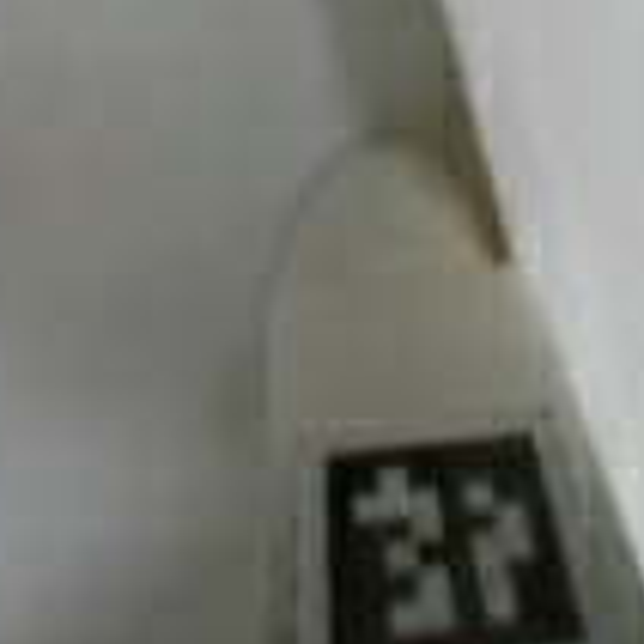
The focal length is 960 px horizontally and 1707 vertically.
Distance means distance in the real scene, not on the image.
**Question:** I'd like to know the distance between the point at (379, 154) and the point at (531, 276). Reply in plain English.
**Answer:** Somewhere around 2.9 cm.

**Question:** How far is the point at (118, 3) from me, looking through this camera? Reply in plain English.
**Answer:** I'd estimate 13.4 cm.

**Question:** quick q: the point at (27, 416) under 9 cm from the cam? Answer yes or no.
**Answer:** no

